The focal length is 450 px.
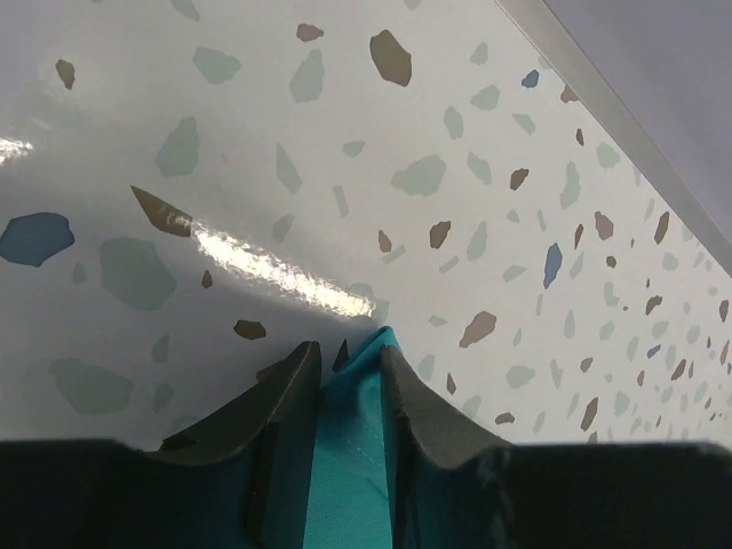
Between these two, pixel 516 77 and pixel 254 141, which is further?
pixel 516 77

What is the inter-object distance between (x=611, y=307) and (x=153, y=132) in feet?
0.785

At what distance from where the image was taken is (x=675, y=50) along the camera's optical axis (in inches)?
7.80

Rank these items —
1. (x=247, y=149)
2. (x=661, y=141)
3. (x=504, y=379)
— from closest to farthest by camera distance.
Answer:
1. (x=247, y=149)
2. (x=504, y=379)
3. (x=661, y=141)

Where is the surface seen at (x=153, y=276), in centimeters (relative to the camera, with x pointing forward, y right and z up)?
(12.3, -6.1, 0.1)

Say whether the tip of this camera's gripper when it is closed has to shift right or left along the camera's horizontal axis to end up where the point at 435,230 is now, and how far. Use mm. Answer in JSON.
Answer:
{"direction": "right", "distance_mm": 32}

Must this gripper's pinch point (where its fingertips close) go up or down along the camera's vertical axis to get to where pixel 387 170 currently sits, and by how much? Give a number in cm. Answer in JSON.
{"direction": "up", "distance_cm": 6.2}

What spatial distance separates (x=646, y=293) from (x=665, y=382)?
0.079 metres

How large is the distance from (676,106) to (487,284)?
14.6 centimetres

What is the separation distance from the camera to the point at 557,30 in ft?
0.636

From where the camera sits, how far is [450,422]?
0.082 metres

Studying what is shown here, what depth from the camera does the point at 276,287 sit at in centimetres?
14.2

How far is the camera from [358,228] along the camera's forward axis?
155mm

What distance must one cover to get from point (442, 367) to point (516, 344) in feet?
0.150

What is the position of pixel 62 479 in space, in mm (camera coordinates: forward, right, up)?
(31, -22, -14)

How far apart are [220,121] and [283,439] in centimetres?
8.9

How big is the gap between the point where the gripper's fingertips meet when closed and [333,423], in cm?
3.2

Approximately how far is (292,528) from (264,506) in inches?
1.28

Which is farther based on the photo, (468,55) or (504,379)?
(504,379)

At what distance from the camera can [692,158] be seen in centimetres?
26.0

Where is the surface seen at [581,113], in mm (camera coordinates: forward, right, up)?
(207, 97, 77)

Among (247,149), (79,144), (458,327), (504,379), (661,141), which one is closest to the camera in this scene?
(79,144)

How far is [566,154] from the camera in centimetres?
20.6

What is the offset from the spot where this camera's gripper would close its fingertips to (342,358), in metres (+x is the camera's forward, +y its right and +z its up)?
(0.012, -0.003, -0.004)

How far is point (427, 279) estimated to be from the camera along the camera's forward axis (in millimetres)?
175

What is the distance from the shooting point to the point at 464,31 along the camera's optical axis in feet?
0.538
